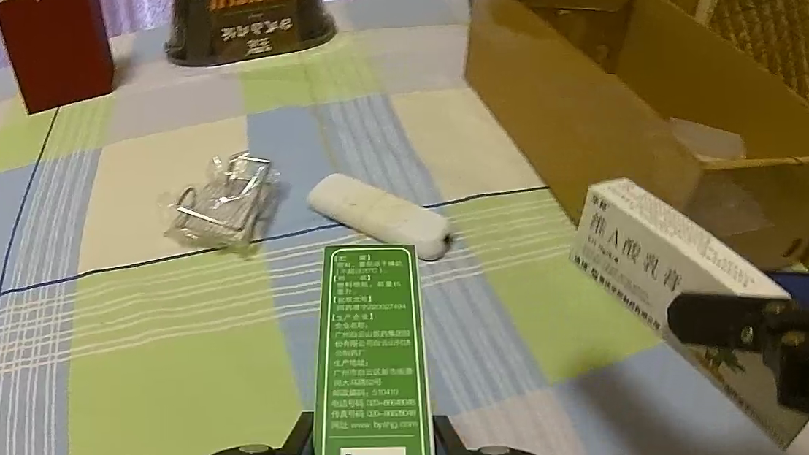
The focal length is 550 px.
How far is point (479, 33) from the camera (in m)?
0.493
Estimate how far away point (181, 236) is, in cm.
39.1
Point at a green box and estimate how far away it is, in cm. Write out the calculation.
Position in the image: (375, 368)
Edge pixels: (315, 410), (431, 410)
Apparent span = 431 - 315 = 116 px
Physical span ~ 2.9 cm
Depth = focal length * physical span / apparent span = 550 * 2.9 / 116 = 13.8 cm
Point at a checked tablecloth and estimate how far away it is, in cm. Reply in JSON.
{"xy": [112, 353], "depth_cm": 32.2}
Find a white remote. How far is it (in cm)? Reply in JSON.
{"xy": [379, 207], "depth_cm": 39.5}
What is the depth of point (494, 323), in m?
0.348
